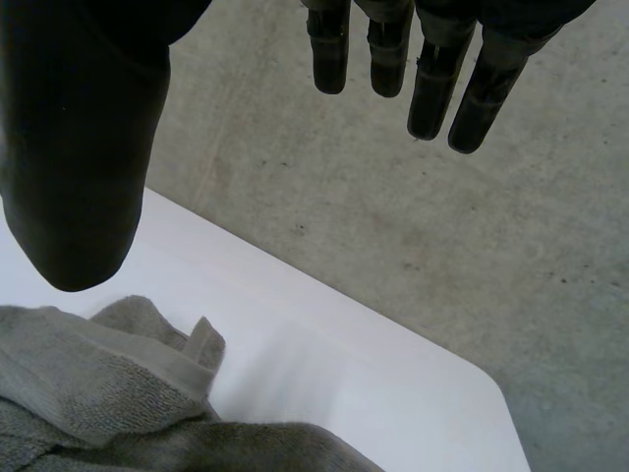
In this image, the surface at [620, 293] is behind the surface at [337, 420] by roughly 7 inches.
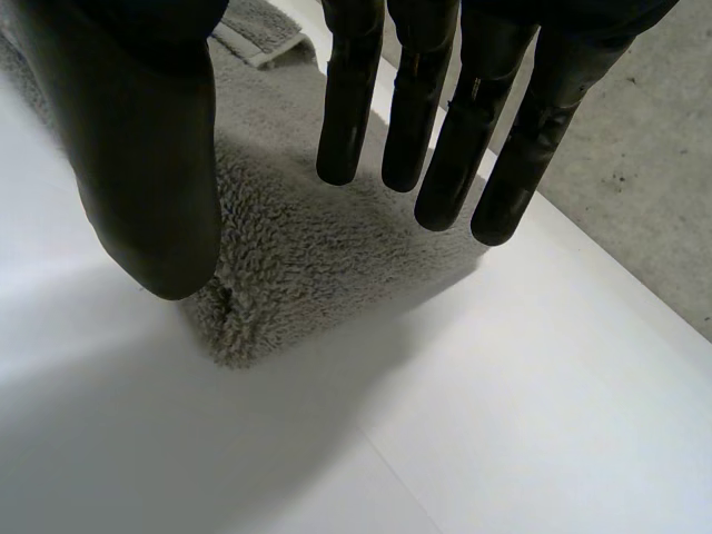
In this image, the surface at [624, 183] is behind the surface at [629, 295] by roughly 3 inches.
